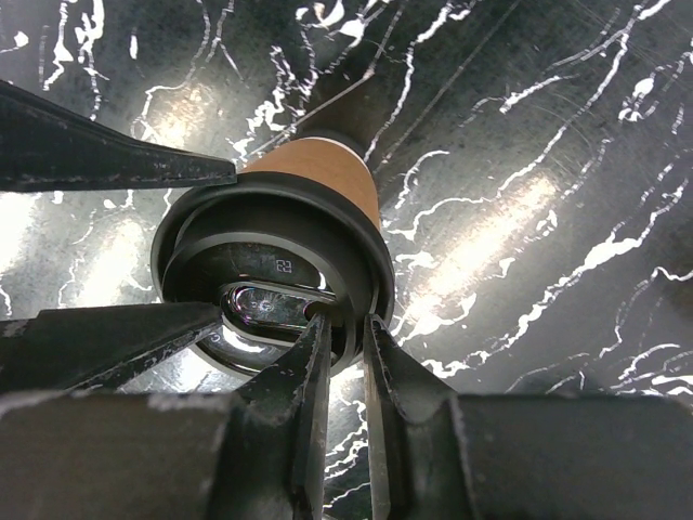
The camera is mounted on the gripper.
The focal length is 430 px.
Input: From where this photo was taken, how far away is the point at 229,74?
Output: around 20.6 centimeters
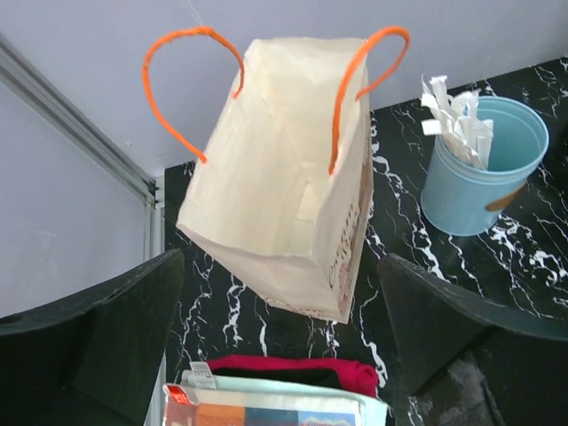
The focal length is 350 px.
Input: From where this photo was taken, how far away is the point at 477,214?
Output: around 42.2 centimeters
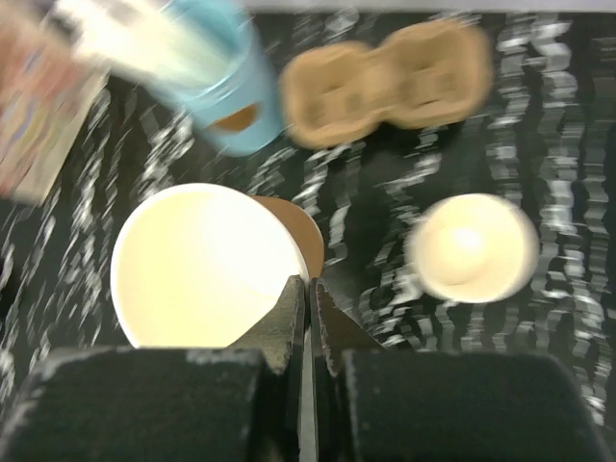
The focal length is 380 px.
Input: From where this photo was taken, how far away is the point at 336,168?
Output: around 47.2 centimeters
